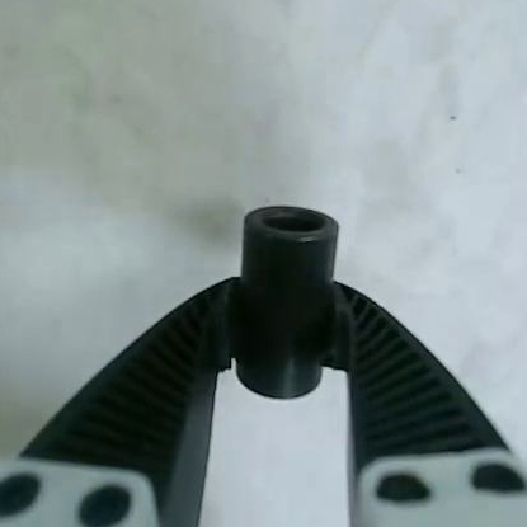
1. In the real world, how wide is the black sleeve, in metres?
0.021
2. What's the end-to-end length of the black sleeve, in metres?
0.041
